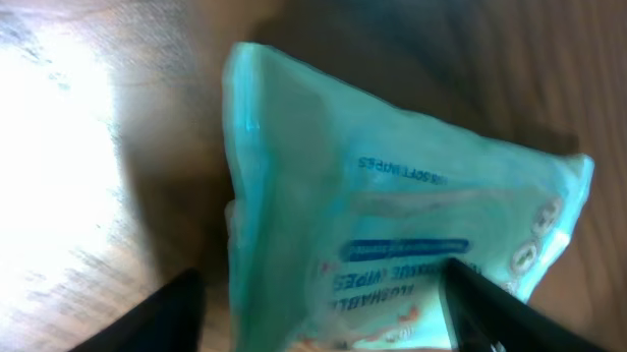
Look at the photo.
Relative to the camera, the spot at (282, 314) sits at a depth of 77 mm.
The spot at (601, 41) and the spot at (611, 66) sit about 13 mm from each other.
The distance from the camera to the spot at (505, 266) is 105 mm.
